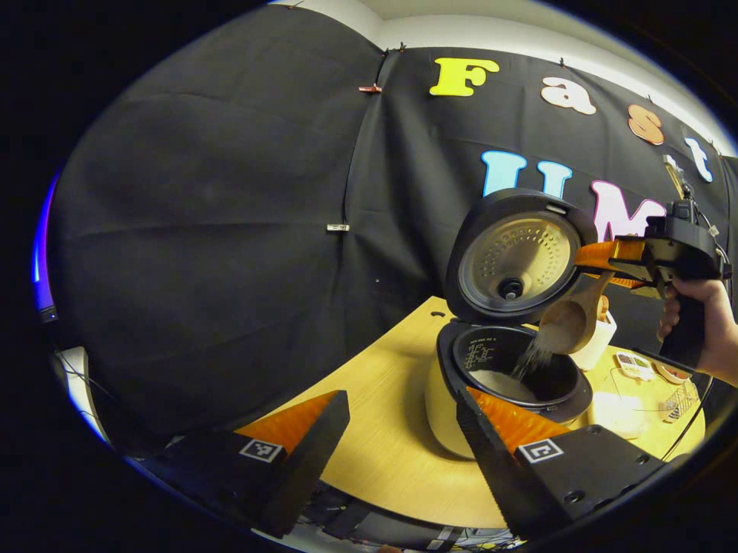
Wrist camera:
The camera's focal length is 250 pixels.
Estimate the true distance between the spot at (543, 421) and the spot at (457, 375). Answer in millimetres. 204
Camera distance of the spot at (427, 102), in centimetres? 77.8
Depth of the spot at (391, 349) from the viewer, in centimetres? 55.8
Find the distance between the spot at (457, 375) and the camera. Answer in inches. 10.5
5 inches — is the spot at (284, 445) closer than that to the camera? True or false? True
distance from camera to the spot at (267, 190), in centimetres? 64.3
